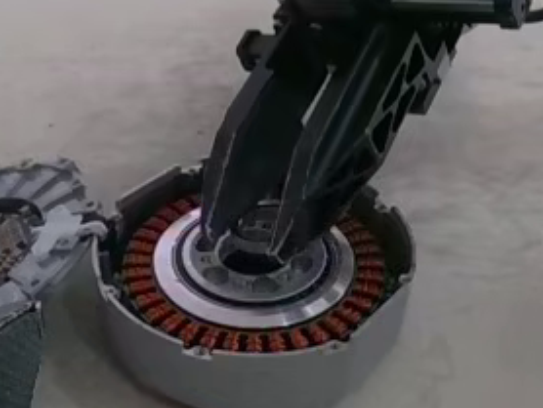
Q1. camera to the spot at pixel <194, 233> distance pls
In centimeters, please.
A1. Approximately 23.5 cm.

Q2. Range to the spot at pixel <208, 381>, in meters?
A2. Approximately 0.196 m.

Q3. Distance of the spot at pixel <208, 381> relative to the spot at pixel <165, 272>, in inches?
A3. Approximately 1.6 in.

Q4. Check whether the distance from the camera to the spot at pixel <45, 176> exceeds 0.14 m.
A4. Yes.

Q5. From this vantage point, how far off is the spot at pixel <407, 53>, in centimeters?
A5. Approximately 22.4 cm.

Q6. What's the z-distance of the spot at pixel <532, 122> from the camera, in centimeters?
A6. Approximately 34.1 cm.

